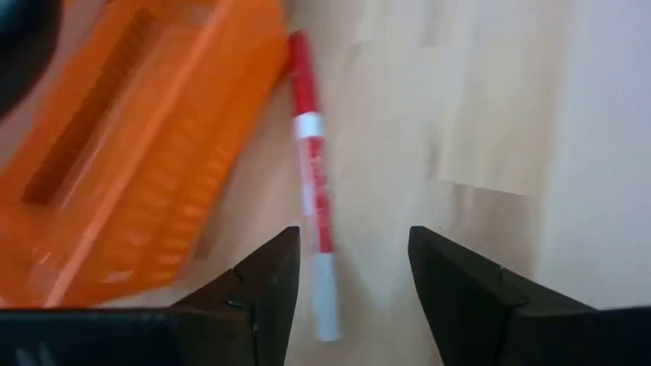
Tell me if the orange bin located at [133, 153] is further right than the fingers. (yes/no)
no

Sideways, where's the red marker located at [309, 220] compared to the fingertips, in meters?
left 0.017 meters

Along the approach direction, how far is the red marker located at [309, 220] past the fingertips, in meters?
0.020 meters

